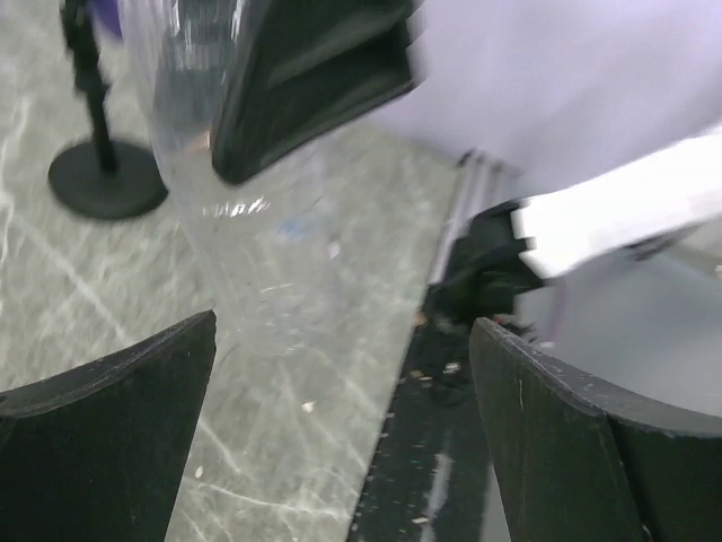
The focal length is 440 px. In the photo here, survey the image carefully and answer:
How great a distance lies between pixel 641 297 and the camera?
0.64 meters

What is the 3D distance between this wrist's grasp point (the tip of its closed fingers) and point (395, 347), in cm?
33.5

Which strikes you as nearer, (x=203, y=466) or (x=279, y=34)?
(x=279, y=34)

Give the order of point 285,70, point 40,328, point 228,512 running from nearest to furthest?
point 285,70 → point 228,512 → point 40,328

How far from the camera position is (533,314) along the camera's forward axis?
0.56m

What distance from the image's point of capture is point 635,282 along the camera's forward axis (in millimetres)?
650

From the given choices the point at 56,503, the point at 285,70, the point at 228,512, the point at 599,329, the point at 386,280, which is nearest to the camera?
the point at 56,503

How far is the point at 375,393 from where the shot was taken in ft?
1.45

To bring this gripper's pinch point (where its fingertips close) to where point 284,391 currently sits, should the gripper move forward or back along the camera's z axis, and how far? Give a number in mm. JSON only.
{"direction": "forward", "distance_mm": 266}

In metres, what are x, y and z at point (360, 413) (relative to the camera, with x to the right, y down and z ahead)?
(0.001, 0.135, 0.426)

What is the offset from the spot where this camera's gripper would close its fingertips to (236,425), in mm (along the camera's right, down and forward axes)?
(-103, 116, 238)

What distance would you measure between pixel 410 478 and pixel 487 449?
9.0cm

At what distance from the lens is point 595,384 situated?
0.289 ft

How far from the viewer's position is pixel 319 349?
44.8cm

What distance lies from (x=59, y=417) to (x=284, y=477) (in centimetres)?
33.8

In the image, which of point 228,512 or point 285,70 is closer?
point 285,70

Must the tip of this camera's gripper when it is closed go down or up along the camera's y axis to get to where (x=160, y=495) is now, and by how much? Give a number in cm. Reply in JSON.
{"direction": "down", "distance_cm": 3.8}

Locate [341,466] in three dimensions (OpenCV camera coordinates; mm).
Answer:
(-16, 174, 396)

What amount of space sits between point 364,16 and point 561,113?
21.68 inches

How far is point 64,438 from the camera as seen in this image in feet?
0.25

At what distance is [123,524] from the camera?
0.310 ft

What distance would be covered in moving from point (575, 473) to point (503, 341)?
0.150 ft

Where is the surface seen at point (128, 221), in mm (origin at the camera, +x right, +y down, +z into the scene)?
(-241, -54, 457)

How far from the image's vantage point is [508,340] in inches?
4.61

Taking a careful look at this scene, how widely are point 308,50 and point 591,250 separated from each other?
0.32 m

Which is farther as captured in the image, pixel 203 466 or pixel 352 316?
pixel 352 316

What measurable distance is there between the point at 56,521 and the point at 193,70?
0.15m
